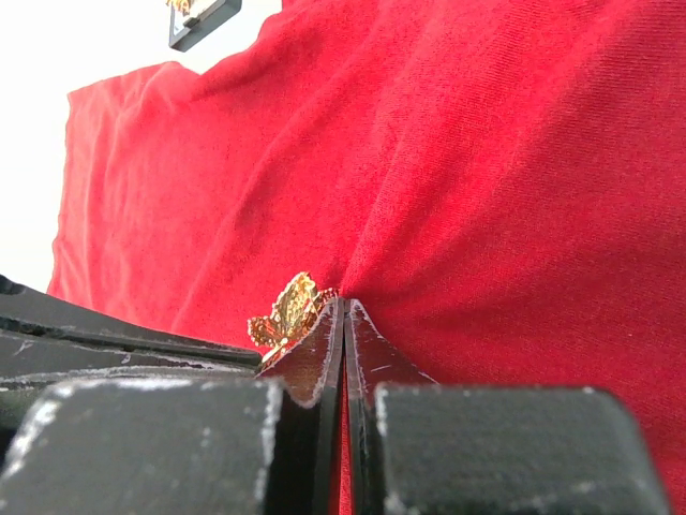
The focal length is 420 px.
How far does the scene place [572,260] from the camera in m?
0.10

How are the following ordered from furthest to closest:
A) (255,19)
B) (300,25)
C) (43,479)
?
(255,19), (300,25), (43,479)

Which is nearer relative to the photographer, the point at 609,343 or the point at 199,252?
the point at 609,343

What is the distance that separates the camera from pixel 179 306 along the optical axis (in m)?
0.24

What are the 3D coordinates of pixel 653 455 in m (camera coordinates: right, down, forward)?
(0.065, 0.042, 0.089)

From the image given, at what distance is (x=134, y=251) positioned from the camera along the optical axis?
292 millimetres

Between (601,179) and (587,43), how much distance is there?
3.4 cm

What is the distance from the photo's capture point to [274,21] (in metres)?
0.18

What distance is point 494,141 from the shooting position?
117mm

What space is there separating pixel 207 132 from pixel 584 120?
193mm

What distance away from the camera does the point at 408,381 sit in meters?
0.08

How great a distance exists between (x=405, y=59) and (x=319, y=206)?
0.06 m

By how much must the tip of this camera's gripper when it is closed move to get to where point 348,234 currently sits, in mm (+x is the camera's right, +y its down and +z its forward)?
(2, -26, 6)

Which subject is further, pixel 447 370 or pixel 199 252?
pixel 199 252

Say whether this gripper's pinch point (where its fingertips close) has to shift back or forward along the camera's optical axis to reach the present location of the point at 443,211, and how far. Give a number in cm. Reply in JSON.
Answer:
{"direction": "back", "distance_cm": 2.3}

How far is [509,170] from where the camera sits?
11.3 centimetres

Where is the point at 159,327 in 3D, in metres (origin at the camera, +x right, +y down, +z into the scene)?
(-0.117, 0.042, 0.258)

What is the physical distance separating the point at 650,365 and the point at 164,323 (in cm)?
24.1

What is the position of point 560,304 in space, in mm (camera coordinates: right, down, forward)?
(53, 11, 103)

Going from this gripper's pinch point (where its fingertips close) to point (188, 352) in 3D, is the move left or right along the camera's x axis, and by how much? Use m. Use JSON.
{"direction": "left", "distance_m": 0.049}

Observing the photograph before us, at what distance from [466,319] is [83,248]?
0.36 m

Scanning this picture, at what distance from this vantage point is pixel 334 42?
0.16 metres

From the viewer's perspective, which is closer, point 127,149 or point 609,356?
point 609,356

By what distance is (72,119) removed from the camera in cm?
42.3

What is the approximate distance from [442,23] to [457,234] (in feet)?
0.22

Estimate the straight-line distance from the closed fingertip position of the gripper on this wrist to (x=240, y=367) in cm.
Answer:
4.0

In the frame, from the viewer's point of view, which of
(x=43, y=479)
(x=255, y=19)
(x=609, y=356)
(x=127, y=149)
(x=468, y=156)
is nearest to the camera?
(x=43, y=479)
